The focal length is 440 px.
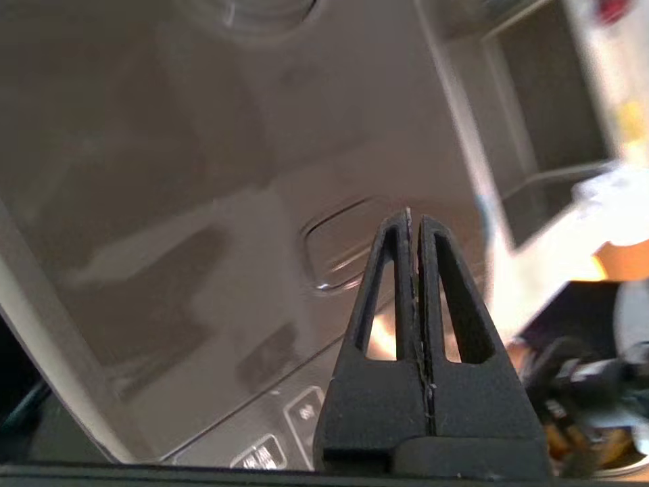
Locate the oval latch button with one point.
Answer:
(343, 243)

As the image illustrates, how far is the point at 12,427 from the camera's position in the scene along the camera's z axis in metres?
0.30

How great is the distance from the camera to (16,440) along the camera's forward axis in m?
0.30

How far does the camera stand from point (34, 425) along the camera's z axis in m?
0.30

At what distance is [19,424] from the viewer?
11.86 inches
